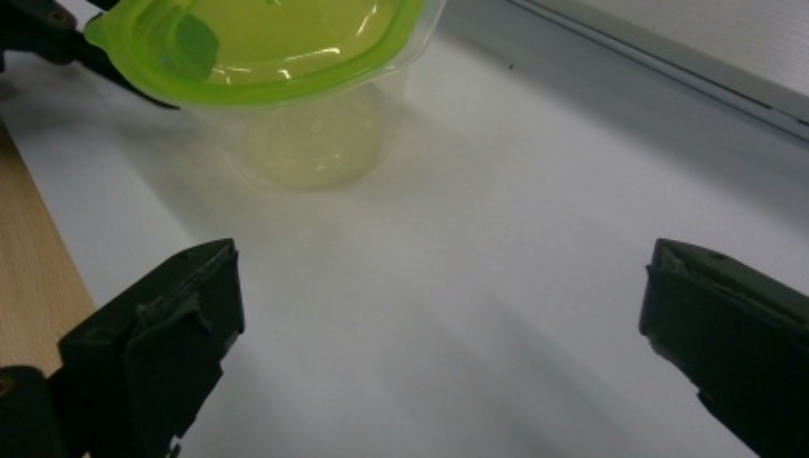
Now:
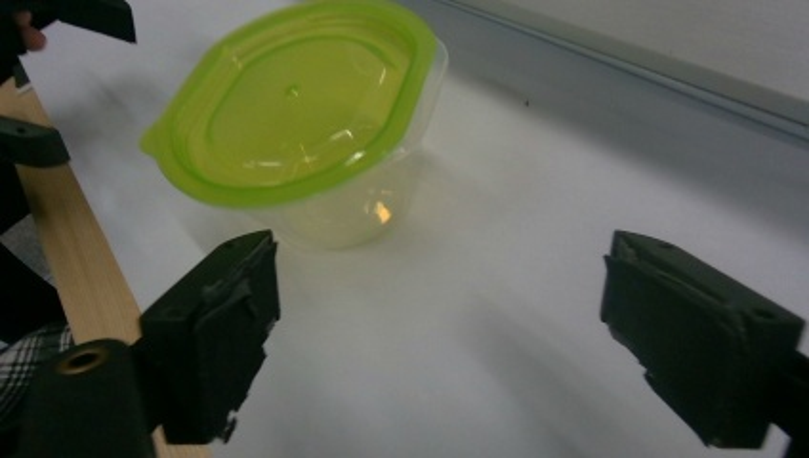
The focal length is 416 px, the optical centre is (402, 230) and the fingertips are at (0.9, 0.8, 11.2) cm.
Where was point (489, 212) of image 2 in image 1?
[471, 165]
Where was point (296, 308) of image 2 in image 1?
[249, 257]
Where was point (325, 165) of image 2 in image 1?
[304, 73]
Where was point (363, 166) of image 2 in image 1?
[347, 77]
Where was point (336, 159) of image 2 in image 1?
[318, 69]
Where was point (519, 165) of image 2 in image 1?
[503, 123]
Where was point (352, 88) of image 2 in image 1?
[342, 8]
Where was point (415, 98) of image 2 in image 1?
[415, 17]
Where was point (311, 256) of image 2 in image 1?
[271, 194]
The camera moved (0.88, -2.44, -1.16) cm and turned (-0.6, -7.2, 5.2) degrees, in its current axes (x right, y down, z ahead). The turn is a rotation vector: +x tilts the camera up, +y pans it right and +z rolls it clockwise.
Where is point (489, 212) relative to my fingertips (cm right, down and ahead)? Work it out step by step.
Same point in image 1: (471, 165)
Lens distortion: small
Without the rotation = (471, 165) rotated by (0.6, 7.2, -5.2) degrees = (520, 150)
Parallax in y = 150 - 212 = -62 px
Pixels from centre = 150 - 230 = -80 px
Depth = (focal length * move down - pixels from centre * move ahead) / parallax = (416 * (-2.44) - (-80) * (-1.16)) / (-62) = (-1015.04 - 92.8) / (-62) = -1107.84 / (-62) = 17.9 cm
Right of the camera = (x - centre x) * depth / focal length = (489 - 402) * 17.9 / 416 = 3.7 cm
Down from the camera = (y - centre y) * depth / focal length = (212 - 230) * 17.9 / 416 = -0.8 cm
From the fingertips = (right, down, depth) - fingertips = (3.7, -0.8, 17.9) - (0.9, 0.8, 11.2) = (2.8, -1.6, 6.7) cm
Between the fingers? no
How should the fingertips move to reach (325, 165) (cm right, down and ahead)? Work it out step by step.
Same point in image 1: (304, 73)
Lens distortion: small
Without the rotation = (304, 73) rotated by (0.6, 7.2, -5.2) degrees = (344, 79)
Parallax in y = 79 - 165 = -86 px
Pixels from centre = 79 - 230 = -151 px
Depth = (focal length * move down - pixels from centre * move ahead) / parallax = (416 * (-2.44) - (-151) * (-1.16)) / (-86) = (-1015.04 - 175.16) / (-86) = -1190.2 / (-86) = 13.8 cm
Right of the camera = (x - centre x) * depth / focal length = (325 - 402) * 13.8 / 416 = -2.6 cm
Down from the camera = (y - centre y) * depth / focal length = (165 - 230) * 13.8 / 416 = -2.2 cm
From the fingertips = (right, down, depth) - fingertips = (-2.6, -2.2, 13.8) - (0.9, 0.8, 11.2) = (-3.5, -3.0, 2.6) cm
Between the fingers? no
